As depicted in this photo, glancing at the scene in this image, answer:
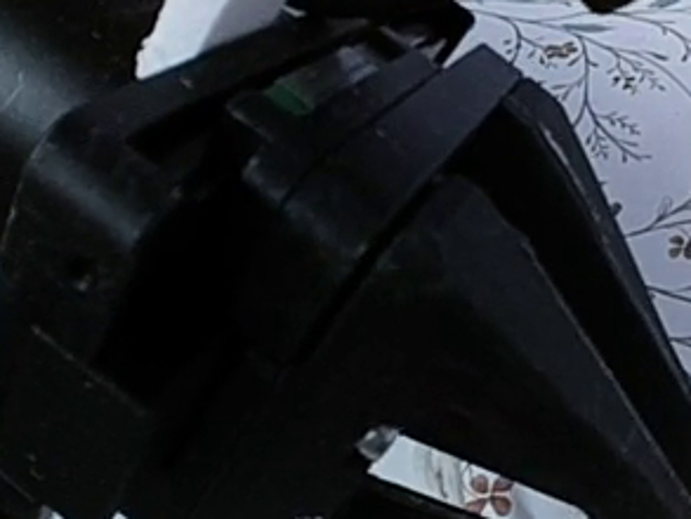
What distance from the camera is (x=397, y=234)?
0.08 m

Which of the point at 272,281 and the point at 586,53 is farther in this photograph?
the point at 586,53

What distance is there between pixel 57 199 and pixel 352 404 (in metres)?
0.04

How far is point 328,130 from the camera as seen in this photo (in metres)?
0.08

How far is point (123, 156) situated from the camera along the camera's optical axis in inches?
2.65

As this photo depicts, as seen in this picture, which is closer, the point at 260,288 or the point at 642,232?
the point at 260,288

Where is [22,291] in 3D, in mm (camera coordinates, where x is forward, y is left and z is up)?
(72, 30, -2)

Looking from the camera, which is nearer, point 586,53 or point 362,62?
point 362,62

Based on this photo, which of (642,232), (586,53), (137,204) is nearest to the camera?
(137,204)

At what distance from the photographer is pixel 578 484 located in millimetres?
94

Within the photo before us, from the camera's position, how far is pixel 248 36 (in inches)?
3.55

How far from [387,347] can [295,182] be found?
2.0cm

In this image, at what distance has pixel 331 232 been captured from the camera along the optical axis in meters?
0.07

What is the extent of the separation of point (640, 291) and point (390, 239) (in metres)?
0.06

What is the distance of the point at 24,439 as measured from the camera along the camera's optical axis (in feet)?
0.27

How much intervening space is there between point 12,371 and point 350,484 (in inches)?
1.65

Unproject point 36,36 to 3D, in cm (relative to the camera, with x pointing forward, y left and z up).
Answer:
(9.6, 4.0, 2.9)

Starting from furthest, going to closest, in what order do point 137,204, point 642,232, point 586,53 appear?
point 586,53 → point 642,232 → point 137,204

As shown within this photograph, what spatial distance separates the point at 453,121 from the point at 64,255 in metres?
0.05

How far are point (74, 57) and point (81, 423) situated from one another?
0.147 feet

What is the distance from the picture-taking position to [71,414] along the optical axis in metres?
0.08

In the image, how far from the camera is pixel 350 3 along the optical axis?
10.1 cm

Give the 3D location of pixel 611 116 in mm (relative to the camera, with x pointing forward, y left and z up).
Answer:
(306, -104, 59)
